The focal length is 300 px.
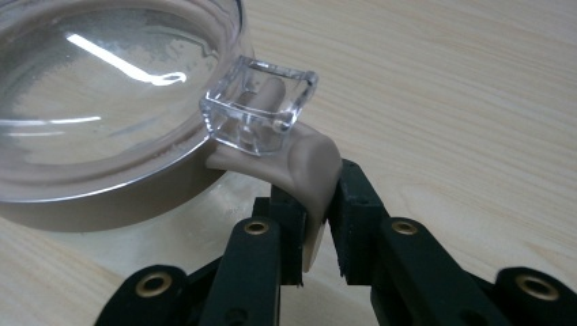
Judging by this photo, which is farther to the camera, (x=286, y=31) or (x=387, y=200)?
(x=286, y=31)

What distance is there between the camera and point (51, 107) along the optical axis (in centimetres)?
18.1

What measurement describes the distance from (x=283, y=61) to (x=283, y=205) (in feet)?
0.556

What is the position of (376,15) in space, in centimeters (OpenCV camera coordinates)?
(8.0, -13.3, 26.6)

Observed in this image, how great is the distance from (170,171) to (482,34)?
0.296m

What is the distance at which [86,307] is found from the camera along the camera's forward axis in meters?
0.126

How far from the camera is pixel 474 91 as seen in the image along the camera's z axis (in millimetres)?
218

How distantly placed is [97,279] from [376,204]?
129 millimetres

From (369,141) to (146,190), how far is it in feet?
0.451

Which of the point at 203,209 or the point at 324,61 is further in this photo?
the point at 324,61

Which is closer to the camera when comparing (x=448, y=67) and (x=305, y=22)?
(x=448, y=67)

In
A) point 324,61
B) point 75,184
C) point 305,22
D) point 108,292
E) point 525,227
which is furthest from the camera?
point 305,22

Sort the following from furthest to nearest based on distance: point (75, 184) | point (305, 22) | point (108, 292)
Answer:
point (305, 22) > point (108, 292) > point (75, 184)

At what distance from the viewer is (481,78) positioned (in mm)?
227

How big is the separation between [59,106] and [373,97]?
20.4 cm

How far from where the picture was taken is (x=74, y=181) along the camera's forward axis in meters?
0.081

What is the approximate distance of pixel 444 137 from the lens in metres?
0.191

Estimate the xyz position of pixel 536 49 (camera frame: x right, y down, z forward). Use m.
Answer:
(0.215, -0.098, 0.254)

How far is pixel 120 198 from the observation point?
8.2 cm

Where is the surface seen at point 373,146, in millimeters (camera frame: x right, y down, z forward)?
(53, -10, 183)

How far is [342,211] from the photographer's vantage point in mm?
78

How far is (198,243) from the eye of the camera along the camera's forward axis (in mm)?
144

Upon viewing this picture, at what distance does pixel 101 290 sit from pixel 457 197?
0.186 metres
